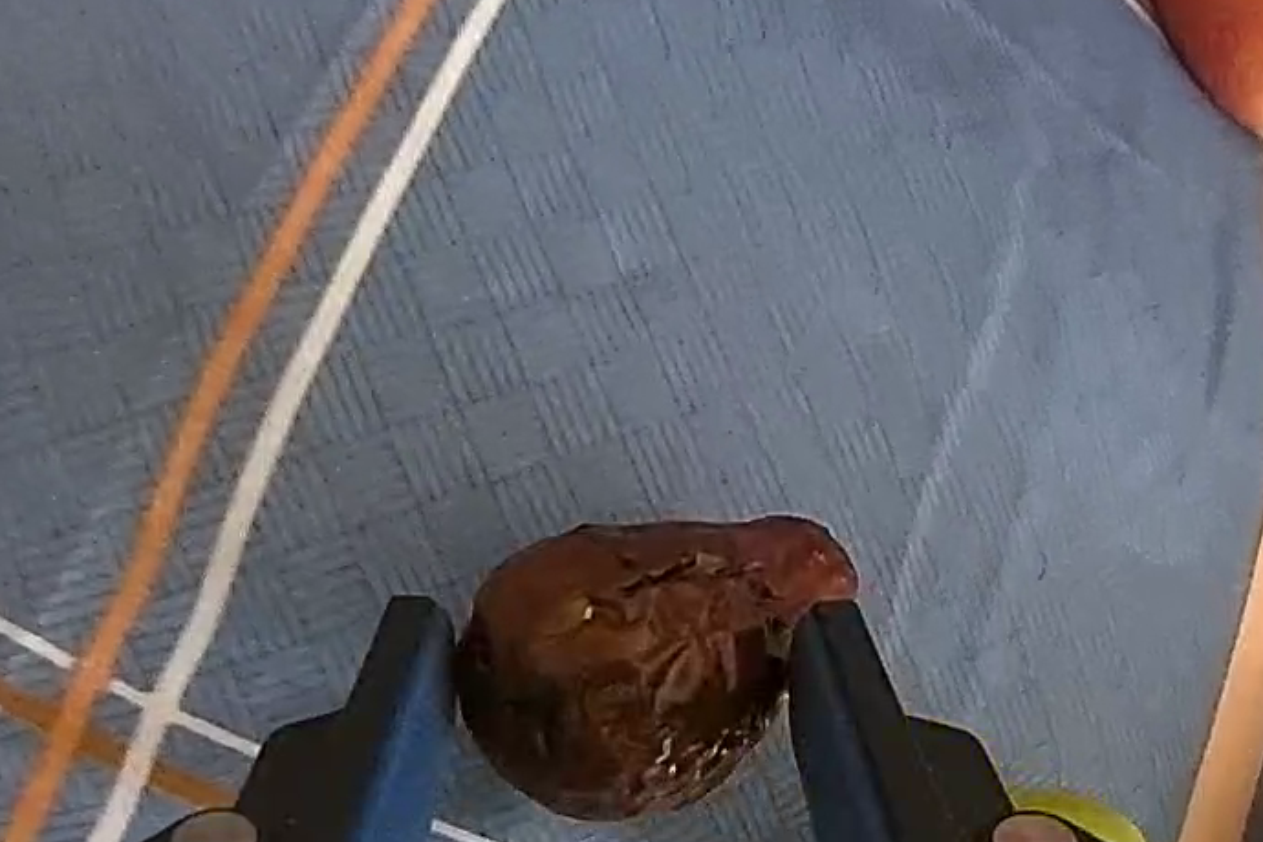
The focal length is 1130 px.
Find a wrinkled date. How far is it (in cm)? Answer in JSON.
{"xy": [637, 683], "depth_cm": 10.7}
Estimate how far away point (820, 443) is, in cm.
17.0
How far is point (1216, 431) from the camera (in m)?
0.210
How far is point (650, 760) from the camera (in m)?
0.109
